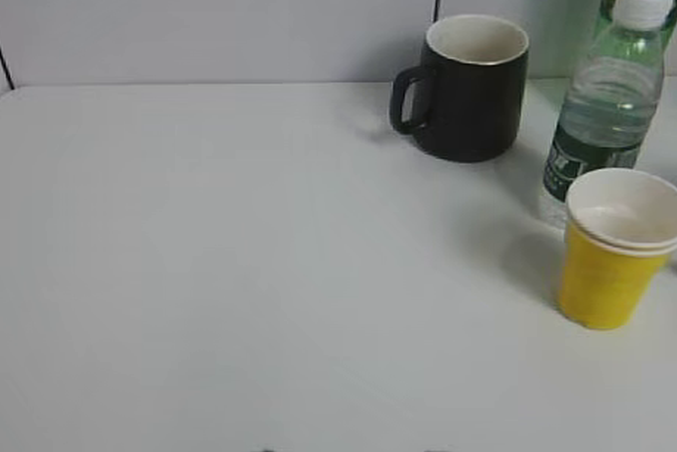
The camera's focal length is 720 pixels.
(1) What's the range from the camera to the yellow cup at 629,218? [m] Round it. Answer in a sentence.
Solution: The depth of the yellow cup at 629,218 is 0.45 meters.
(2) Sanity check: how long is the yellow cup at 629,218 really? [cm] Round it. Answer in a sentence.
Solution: Measured along its longest side, the yellow cup at 629,218 is about 10 centimeters.
